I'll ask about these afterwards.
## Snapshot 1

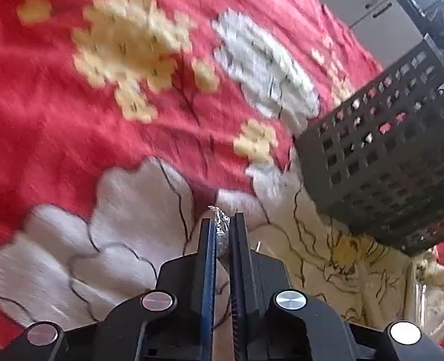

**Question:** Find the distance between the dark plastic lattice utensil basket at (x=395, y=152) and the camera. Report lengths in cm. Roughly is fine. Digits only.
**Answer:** 19

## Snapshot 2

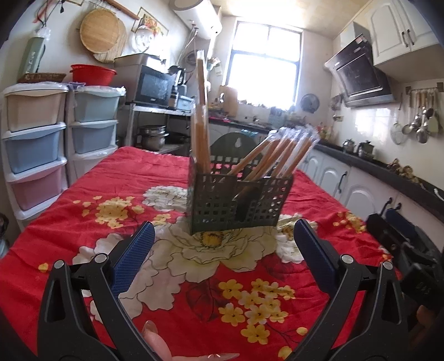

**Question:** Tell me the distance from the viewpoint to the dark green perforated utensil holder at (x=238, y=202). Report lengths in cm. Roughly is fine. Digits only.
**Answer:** 27

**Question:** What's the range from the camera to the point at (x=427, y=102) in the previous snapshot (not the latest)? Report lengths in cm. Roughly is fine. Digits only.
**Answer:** 18

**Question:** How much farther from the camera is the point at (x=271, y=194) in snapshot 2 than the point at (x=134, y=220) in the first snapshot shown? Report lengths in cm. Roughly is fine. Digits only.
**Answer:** 15

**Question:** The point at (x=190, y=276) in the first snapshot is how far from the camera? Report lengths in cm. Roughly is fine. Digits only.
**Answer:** 9

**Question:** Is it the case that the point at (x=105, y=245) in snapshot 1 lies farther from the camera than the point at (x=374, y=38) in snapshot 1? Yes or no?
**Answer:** no

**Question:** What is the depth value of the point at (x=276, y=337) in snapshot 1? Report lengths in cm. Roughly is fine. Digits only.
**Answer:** 7

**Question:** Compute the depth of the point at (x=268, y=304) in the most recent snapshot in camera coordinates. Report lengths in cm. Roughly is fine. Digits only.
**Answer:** 15

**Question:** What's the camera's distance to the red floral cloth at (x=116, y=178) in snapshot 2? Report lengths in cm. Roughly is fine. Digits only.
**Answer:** 37

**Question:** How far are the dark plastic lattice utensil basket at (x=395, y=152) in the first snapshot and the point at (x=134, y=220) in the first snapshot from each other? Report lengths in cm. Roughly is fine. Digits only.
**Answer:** 15

